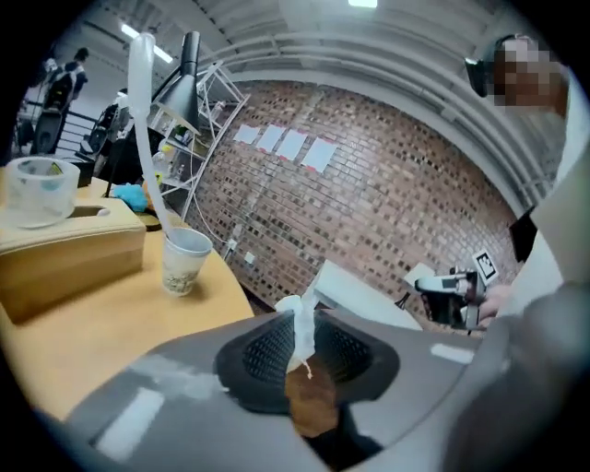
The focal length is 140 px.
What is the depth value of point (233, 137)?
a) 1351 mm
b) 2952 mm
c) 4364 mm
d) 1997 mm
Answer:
a
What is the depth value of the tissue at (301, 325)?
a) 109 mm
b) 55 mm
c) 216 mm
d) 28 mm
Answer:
a
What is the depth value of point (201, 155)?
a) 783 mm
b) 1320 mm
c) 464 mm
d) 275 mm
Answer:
b
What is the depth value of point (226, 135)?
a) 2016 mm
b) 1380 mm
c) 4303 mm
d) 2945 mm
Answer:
b
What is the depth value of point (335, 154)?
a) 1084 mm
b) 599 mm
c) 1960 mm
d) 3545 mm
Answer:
a
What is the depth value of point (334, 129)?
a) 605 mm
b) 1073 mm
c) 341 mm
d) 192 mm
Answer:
b
